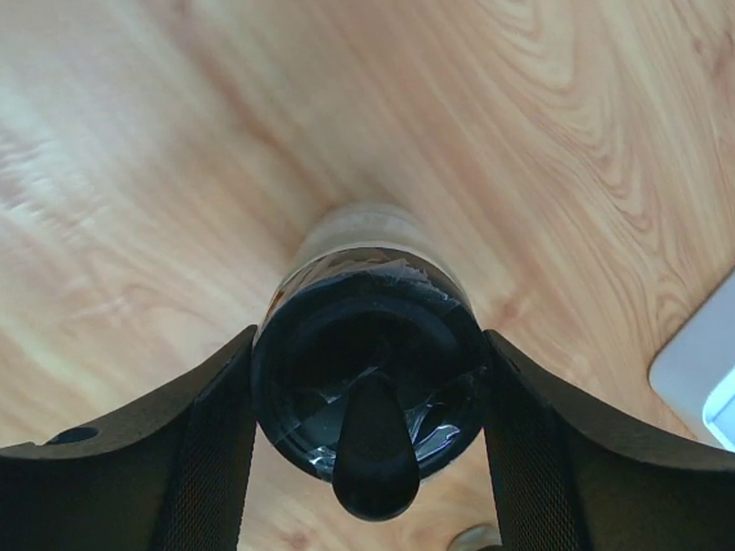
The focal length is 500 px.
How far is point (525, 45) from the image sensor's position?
0.225m

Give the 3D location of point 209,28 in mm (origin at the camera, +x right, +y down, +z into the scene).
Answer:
(-59, -92, 186)

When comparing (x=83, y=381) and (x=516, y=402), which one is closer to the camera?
(x=516, y=402)

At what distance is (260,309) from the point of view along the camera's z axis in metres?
0.229

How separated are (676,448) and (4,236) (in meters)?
0.220

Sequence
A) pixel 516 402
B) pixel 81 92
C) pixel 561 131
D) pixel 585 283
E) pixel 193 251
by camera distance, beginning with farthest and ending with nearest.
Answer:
pixel 585 283 → pixel 561 131 → pixel 193 251 → pixel 81 92 → pixel 516 402

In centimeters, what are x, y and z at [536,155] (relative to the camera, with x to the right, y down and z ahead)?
(8.3, -5.9, 24.6)

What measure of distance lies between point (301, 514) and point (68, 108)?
0.226 m

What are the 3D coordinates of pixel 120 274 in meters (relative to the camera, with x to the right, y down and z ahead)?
(-0.101, 0.000, 0.206)

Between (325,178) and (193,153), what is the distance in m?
0.054

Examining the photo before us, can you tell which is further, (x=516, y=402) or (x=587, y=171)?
(x=587, y=171)

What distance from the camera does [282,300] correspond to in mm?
122

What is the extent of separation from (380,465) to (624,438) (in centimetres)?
4.3

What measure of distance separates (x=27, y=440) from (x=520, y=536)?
0.213m

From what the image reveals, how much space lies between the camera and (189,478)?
8.5 centimetres

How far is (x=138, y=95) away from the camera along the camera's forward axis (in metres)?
0.186

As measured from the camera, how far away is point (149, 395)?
3.64 inches

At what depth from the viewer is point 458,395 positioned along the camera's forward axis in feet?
0.401

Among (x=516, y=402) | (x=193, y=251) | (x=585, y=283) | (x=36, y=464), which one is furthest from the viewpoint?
(x=585, y=283)

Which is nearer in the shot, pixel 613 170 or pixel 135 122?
pixel 135 122

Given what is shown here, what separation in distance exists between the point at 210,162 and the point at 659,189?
23.9cm

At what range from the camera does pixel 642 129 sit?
0.852 ft

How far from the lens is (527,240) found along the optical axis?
0.856ft
